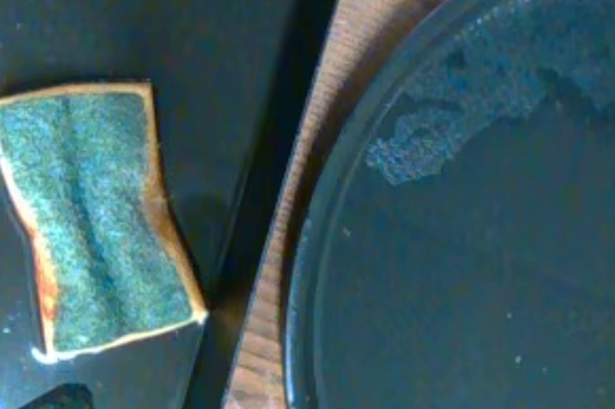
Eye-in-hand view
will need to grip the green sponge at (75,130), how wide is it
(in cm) 4.8 cm
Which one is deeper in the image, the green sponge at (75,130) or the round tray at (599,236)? the round tray
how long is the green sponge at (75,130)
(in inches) 3.7 in
